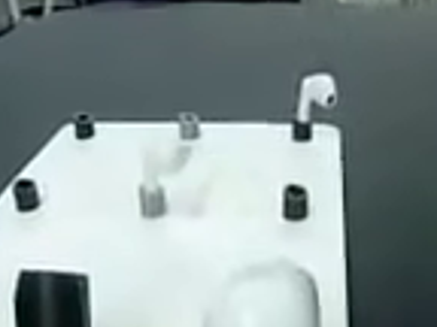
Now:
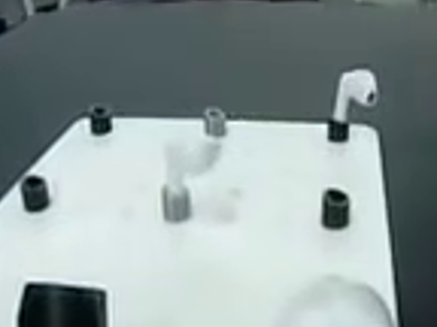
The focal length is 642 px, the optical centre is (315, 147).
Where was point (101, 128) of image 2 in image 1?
[85, 133]
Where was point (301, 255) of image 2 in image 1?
[264, 245]
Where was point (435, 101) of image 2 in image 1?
[395, 101]
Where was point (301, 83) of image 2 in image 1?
[270, 85]
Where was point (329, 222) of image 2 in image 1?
[289, 214]
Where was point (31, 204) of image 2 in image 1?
[23, 204]
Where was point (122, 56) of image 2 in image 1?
[104, 63]
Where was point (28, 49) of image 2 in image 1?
[14, 60]
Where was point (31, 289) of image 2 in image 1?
[25, 275]
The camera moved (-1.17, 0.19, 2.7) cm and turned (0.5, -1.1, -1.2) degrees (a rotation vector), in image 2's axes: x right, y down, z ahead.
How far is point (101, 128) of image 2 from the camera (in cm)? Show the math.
In image 1: (85, 133)
Lens distortion: too large to triangulate
Depth by eye ≈ 31.4 cm
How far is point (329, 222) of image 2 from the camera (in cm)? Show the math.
In image 1: (289, 214)
Lens distortion: small
Corrected for the turn = (289, 214) rotated by (-0.5, 1.1, 1.2) degrees = (300, 219)
Parallax in x = 300 − 329 = -29 px
Pixels from centre = 300 − 315 = -15 px
Depth = (focal length × move right − pixels from centre × move ahead) / parallax = (642 × (-1.17) − (-15) × 2.7) / (-29) = (-751.14 − (-40.5)) / (-29) = -710.64 / (-29) = 24.5 cm
